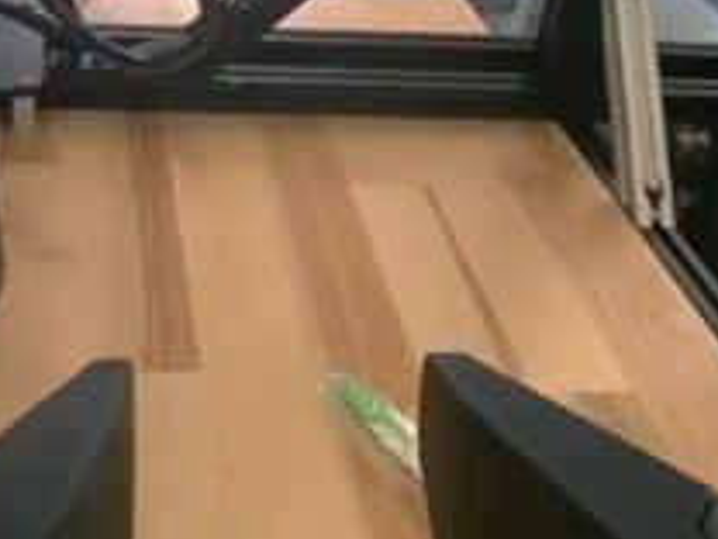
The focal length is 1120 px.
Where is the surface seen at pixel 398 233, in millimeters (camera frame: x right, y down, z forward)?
(17, -18, 545)

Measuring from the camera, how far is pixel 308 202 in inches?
21.90

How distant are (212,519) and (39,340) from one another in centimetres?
11.3

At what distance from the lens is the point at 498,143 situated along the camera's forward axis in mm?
636

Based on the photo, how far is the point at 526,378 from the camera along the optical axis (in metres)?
0.474

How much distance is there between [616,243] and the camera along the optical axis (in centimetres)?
57.0

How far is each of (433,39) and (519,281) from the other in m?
0.210

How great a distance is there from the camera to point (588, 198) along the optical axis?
1.972ft

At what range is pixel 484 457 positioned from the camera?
0.092 metres

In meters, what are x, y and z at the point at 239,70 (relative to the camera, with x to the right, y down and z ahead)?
(-0.068, -0.112, 0.621)

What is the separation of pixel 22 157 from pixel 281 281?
15.7 cm

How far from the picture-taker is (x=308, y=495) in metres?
0.401

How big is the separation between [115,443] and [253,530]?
1.002 feet

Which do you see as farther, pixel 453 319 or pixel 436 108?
pixel 436 108

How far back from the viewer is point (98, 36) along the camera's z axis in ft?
1.977

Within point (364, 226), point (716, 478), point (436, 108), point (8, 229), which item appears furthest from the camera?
point (436, 108)

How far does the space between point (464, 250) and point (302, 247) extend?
78mm

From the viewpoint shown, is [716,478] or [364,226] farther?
[364,226]

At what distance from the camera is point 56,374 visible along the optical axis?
1.400ft

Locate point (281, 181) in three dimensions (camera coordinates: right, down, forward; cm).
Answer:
(-4.1, -4.5, 56.8)

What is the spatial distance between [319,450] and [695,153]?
1.219ft

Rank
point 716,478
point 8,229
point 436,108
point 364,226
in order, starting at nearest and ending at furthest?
1. point 716,478
2. point 8,229
3. point 364,226
4. point 436,108
